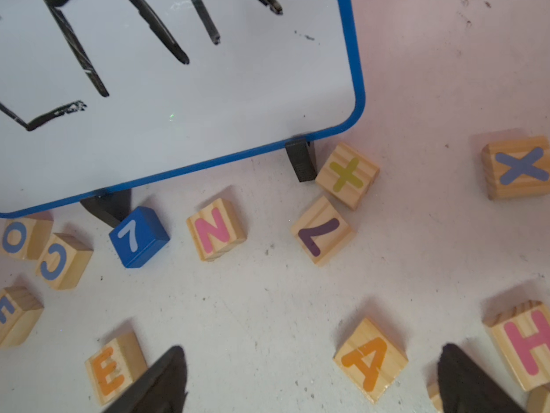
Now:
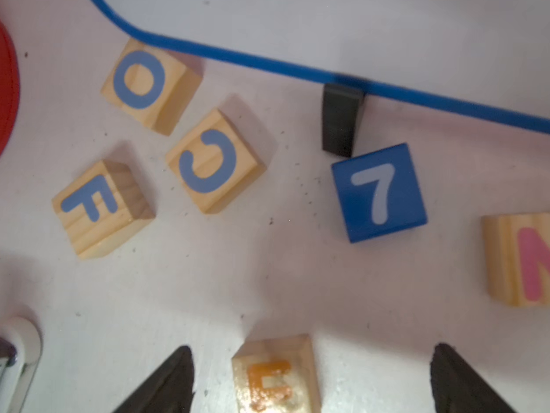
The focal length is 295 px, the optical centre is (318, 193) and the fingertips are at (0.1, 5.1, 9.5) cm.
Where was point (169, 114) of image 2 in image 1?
[34, 247]
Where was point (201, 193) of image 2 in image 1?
[53, 280]
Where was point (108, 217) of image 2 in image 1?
[10, 317]
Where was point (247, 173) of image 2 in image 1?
[74, 258]
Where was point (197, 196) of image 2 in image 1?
[51, 282]
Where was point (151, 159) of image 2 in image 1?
[34, 277]
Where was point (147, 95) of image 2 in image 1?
[19, 243]
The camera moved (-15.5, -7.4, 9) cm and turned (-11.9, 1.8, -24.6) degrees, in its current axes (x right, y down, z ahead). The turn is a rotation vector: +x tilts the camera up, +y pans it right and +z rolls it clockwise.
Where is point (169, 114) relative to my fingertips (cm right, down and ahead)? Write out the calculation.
Same point in image 1: (34, 247)
Lens distortion: small
Corrected for the turn = (34, 247) rotated by (11.9, -1.8, 24.6) degrees = (24, 56)
Parallax in x = 24 - 169 = -145 px
Pixels from centre = 24 - 318 = -294 px
Depth = (focal length * move right - pixels from centre * move ahead) / parallax = (295 * (-15.5) - (-294) * 9) / (-145) = (-4572.5 - (-2646)) / (-145) = -1926.5 / (-145) = 13.3 cm
Right of the camera ~ -6.8 cm
Down from the camera ~ -3.3 cm
Offset = (right, down, depth) - fingertips = (-6.8, -3.3, 13.3) - (0.1, 5.1, 9.5) = (-6.9, -8.4, 3.8) cm
Between the fingers? no
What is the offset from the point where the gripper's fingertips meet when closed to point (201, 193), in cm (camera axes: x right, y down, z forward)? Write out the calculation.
Same point in image 1: (53, 280)
Lens distortion: small
Corrected for the turn = (53, 280) rotated by (11.9, -1.8, 24.6) degrees = (36, 98)
Parallax in x = 36 - 201 = -165 px
Pixels from centre = 36 - 318 = -282 px
Depth = (focal length * move right - pixels from centre * move ahead) / parallax = (295 * (-15.5) - (-282) * 9) / (-165) = (-4572.5 - (-2538)) / (-165) = -2034.5 / (-165) = 12.3 cm
Right of the camera = (x - centre x) * depth / focal length = (201 - 318) * 12.3 / 295 = -4.9 cm
Down from the camera = (y - centre y) * depth / focal length = (193 - 193) * 12.3 / 295 = 0.0 cm
Offset = (right, down, depth) - fingertips = (-4.9, 0.0, 12.3) - (0.1, 5.1, 9.5) = (-5.0, -5.1, 2.8) cm
Between the fingers? no
